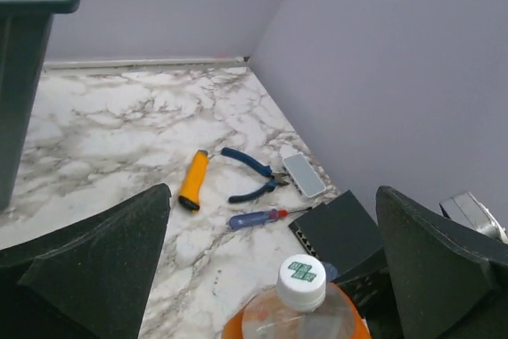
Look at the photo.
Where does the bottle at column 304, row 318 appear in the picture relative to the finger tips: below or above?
Below

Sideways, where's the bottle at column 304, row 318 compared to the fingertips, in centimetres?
Right by 1.7 cm

